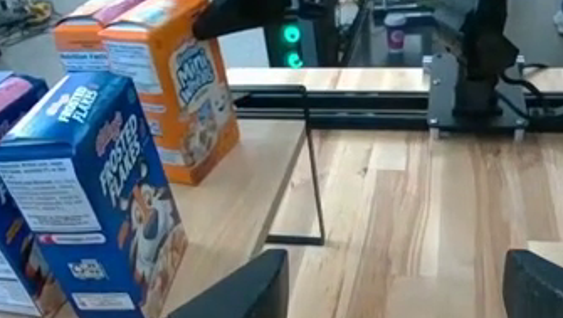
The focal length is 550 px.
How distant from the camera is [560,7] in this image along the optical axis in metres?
3.210

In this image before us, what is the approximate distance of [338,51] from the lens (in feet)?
7.656

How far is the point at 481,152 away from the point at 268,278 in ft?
2.023

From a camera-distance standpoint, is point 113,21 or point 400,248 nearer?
point 113,21

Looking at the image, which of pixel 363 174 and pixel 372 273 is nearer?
pixel 372 273

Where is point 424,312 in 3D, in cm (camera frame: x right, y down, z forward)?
(12.8, 13.7, 47.0)

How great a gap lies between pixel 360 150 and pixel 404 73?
0.702ft

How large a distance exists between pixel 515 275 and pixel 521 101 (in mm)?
648

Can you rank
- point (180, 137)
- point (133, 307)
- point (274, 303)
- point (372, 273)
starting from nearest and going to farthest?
point (274, 303), point (133, 307), point (180, 137), point (372, 273)

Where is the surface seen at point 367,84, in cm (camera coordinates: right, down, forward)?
(13.3, -11.3, 83.2)

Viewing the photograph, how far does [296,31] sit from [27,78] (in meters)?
1.991

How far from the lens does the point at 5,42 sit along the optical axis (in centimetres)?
385.8

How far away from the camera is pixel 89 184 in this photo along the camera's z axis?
0.265 meters

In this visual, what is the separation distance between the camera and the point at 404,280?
0.505m

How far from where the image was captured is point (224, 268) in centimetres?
34.7

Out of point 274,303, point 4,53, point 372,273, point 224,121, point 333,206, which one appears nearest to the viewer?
point 274,303

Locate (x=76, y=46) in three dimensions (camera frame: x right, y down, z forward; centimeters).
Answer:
(-13.7, -7.6, 39.4)

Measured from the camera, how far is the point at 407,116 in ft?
2.356

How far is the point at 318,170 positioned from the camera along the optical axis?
0.676m

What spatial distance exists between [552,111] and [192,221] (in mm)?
501

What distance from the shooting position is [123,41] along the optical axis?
1.228 ft

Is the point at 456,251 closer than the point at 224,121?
No

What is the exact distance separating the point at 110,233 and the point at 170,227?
6.5 centimetres
